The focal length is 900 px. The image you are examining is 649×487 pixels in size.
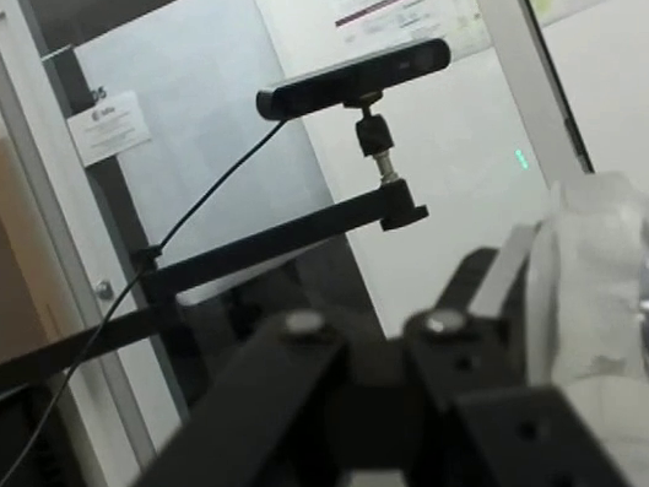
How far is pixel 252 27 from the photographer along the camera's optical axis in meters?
3.48

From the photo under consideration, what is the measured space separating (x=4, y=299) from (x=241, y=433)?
260.7 cm

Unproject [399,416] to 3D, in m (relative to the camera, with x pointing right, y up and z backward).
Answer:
(0.010, -0.024, -0.125)

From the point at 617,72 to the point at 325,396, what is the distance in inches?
126.80

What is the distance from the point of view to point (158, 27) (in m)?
3.61

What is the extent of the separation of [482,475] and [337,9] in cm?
336.0

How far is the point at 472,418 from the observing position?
0.10 meters

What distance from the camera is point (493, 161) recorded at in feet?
10.28

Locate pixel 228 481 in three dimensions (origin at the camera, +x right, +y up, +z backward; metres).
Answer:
(-0.010, -0.025, -0.098)

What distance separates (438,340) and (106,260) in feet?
12.84

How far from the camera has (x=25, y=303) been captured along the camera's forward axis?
263.2 cm

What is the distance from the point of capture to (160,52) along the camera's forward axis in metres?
3.64

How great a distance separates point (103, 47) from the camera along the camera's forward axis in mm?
3715

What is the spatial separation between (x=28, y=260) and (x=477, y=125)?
4.975 feet

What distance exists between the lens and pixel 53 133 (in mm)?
3856

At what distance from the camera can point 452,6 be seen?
10.445 ft

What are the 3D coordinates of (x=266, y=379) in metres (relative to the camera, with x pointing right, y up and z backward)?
(-0.007, -0.017, -0.117)
